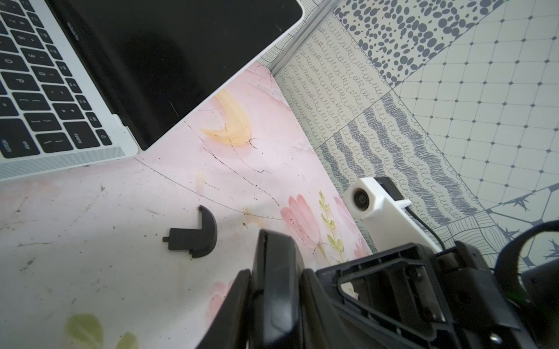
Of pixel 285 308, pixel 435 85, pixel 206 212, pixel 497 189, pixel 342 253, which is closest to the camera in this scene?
pixel 285 308

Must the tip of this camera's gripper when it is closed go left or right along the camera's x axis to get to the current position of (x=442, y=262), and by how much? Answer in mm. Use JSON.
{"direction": "right", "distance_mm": 118}

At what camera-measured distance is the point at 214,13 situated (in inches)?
7.42

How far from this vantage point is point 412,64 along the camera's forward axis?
0.532m

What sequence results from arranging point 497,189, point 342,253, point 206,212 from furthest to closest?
point 497,189, point 342,253, point 206,212

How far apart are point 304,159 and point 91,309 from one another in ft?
1.536

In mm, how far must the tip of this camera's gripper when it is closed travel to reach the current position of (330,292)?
43

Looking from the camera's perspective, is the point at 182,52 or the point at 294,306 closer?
the point at 294,306

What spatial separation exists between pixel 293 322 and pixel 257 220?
23.2 cm

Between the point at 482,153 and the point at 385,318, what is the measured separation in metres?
0.560

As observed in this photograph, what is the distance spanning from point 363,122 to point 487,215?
1.192 ft

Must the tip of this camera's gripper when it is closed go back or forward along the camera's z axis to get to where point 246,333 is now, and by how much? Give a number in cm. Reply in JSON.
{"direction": "back", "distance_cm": 3.4}

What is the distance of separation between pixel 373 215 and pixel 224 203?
0.179 meters

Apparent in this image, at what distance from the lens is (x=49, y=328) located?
0.386 ft

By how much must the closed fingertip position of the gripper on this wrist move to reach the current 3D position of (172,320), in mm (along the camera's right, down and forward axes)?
(-85, 66, 66)

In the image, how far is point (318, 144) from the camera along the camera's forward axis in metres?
0.701

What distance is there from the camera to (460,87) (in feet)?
1.565

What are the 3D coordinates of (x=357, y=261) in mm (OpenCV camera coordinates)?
(54, 57, 131)

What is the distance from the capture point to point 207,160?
0.912 ft

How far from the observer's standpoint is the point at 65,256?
0.137m

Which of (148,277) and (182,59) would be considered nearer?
(148,277)

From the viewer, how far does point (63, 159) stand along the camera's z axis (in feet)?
0.508

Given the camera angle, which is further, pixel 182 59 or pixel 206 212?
pixel 206 212

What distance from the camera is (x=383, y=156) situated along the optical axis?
58.3 cm

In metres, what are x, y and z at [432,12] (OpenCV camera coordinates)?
(0.402, -0.378, 0.503)

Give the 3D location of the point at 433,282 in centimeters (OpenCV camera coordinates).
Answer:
(10.1, 6.7, 12.5)

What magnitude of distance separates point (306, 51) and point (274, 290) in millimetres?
794
